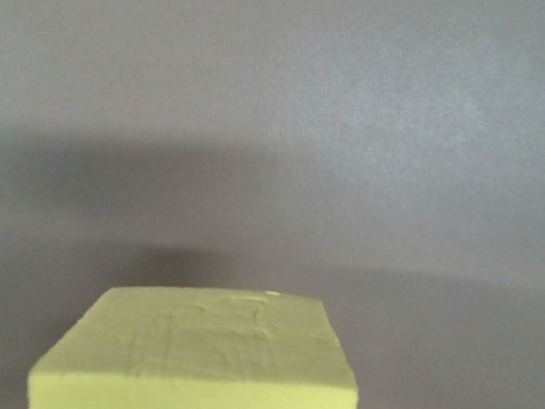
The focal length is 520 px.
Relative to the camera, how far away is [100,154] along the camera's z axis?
0.238 meters

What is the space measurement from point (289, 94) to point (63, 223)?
0.122 m

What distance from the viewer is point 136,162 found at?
0.782ft

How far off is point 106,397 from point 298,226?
0.518 feet

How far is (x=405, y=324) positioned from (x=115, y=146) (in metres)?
0.161

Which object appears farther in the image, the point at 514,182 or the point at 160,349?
the point at 514,182

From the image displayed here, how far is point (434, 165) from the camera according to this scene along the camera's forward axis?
0.791 feet

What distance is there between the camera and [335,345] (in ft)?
0.391

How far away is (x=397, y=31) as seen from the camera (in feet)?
0.766

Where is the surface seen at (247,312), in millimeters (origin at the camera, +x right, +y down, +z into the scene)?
(-7, 29, 137)

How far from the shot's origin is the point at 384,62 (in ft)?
0.771

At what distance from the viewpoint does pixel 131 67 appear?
233 mm

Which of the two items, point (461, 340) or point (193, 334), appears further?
point (461, 340)

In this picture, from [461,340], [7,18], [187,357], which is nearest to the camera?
[187,357]

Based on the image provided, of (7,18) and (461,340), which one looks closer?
(7,18)

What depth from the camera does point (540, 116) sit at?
239 mm

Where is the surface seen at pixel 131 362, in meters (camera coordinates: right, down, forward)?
(-0.028, 0.031, 0.099)

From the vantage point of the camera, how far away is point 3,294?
24.5 cm

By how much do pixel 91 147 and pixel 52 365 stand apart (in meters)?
0.159

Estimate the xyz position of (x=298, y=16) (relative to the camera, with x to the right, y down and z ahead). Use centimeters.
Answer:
(1.1, -8.3, 23.2)

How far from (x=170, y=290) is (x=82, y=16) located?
0.480ft

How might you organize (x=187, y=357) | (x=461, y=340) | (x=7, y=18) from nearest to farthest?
(x=187, y=357) → (x=7, y=18) → (x=461, y=340)

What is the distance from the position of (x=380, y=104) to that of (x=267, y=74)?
0.172 ft
